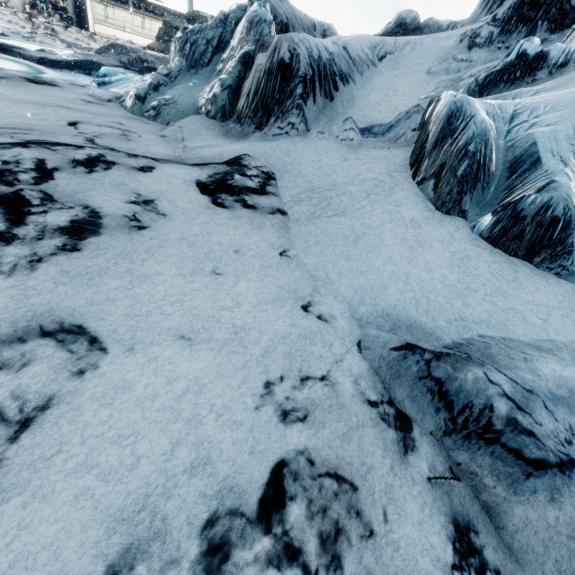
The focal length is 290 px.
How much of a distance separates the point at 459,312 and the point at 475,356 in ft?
2.79

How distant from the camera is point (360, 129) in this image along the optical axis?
7.89 metres

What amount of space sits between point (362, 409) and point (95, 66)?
2142cm

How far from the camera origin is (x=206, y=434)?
217 cm

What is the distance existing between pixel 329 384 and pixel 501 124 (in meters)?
6.36

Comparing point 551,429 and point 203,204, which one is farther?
point 203,204

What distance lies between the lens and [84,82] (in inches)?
536

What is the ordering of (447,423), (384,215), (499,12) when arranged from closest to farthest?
1. (447,423)
2. (384,215)
3. (499,12)

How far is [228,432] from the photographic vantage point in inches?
87.1

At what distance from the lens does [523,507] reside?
7.39 feet

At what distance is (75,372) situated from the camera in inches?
90.1

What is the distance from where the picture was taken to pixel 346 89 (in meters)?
9.09

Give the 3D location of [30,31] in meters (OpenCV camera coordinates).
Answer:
(-22.76, -22.60, 25.42)

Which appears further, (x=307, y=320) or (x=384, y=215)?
(x=384, y=215)

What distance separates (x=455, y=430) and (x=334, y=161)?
20.3 ft

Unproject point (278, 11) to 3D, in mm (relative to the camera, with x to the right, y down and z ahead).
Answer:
(-356, -10413, 10836)

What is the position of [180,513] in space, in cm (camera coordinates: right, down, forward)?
(-66, 139, 177)

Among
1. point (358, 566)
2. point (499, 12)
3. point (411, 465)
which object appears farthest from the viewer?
point (499, 12)

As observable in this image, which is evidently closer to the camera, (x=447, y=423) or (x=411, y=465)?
(x=411, y=465)

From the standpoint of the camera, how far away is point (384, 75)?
10320 mm

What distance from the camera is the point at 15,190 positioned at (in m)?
3.77

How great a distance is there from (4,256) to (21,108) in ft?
26.1

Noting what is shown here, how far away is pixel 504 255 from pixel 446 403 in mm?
2908
